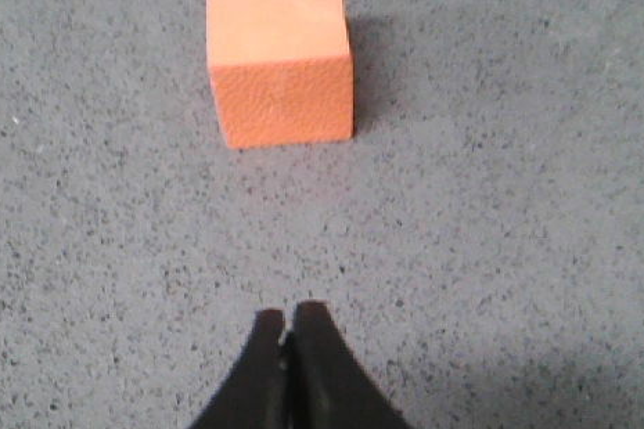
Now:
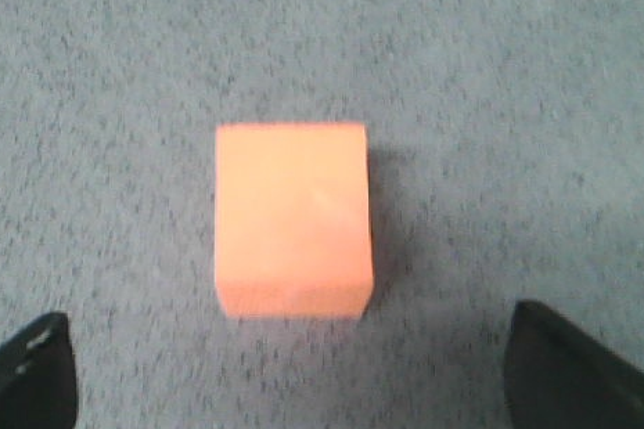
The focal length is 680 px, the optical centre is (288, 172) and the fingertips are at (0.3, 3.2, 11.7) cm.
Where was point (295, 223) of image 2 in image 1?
[278, 19]
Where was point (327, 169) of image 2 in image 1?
out of view
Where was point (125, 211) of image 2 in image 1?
[131, 80]
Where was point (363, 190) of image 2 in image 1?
out of view
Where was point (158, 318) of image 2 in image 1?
[165, 155]
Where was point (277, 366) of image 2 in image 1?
[277, 181]
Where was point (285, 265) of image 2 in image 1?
[271, 49]
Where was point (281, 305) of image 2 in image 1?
[275, 117]
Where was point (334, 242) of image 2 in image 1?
[313, 31]
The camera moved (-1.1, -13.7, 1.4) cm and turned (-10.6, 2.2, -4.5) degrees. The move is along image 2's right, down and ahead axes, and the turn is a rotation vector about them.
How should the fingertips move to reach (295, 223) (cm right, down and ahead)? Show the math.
Same point in image 1: (278, 19)
Lens distortion: small
With the camera's turn undone = (278, 19) rotated by (10.6, -2.2, 4.5) degrees = (268, -122)
Shift in y = -122 − 223 = -345 px
Pixels from centre = -122 − 172 = -294 px
Depth = (focal length × move down − pixels from centre × move ahead) ÷ shift = (680 × (-13.7) − (-294) × 1.4) ÷ (-345) = (-9316 − (-411.6)) ÷ (-345) = -8904.4 ÷ (-345) = 25.8 cm
Right of the camera = (x − centre x) × depth ÷ focal length = (295 − 288) × 25.8 ÷ 680 = 0.3 cm
Down from the camera = (y − centre y) × depth ÷ focal length = (223 − 172) × 25.8 ÷ 680 = 1.9 cm
Offset = (right, down, depth) − fingertips = (0.3, 1.9, 25.8) − (0.3, 3.2, 11.7) = (0.0, -1.3, 14.1) cm
Would the fingertips close on that exact spot? no
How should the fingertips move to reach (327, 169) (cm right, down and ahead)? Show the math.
Same point in image 1: out of view, so can't triangulate
Depth ≈ 26.3 cm
Right of the camera = (x − centre x) × depth ÷ focal length = (327 − 288) × 26.3 ÷ 680 = 1.5 cm
Down from the camera = (y − centre y) × depth ÷ focal length = (169 − 172) × 26.3 ÷ 680 = -0.1 cm
Offset = (right, down, depth) − fingertips = (1.5, -0.1, 26.3) − (0.3, 3.2, 11.7) = (1.2, -3.3, 14.6) cm
Would the fingertips close on that exact spot? no
